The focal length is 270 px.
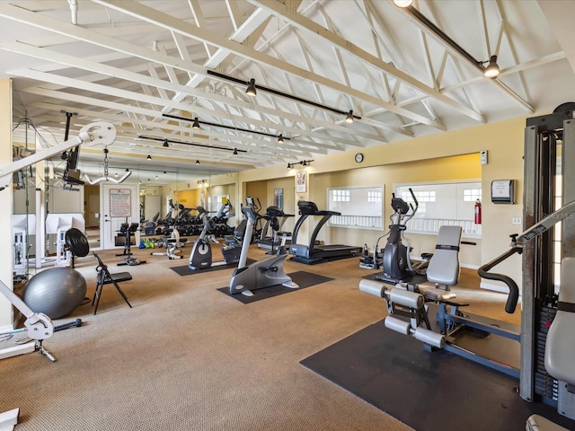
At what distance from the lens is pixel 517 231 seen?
450cm

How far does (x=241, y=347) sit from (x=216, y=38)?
303 cm

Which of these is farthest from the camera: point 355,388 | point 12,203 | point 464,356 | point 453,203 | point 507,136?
point 453,203

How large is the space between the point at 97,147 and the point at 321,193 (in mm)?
6918

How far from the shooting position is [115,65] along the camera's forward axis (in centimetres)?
432

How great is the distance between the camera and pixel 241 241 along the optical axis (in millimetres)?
7512

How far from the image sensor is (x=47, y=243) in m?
7.19

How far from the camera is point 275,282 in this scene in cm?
467

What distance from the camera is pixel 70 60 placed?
3.05m

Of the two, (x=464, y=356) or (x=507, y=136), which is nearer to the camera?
(x=464, y=356)

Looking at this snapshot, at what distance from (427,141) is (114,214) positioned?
918 centimetres

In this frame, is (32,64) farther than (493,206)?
No

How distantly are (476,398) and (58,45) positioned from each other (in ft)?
17.4

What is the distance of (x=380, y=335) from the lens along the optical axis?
2908 millimetres

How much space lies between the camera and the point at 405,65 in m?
4.23

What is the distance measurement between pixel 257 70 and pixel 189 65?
336cm

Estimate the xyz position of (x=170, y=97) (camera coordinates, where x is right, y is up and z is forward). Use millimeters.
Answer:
(-3141, 3165, 7277)

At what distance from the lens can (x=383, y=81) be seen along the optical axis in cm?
423

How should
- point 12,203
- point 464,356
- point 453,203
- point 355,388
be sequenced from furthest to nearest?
1. point 453,203
2. point 12,203
3. point 464,356
4. point 355,388

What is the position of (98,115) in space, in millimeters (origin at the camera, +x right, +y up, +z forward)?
(-3517, 1863, 5051)

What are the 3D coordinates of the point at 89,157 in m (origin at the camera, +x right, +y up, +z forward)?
(-6.22, 1.82, 8.53)

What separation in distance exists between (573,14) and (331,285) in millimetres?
4063

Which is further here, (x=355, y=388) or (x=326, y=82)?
(x=326, y=82)
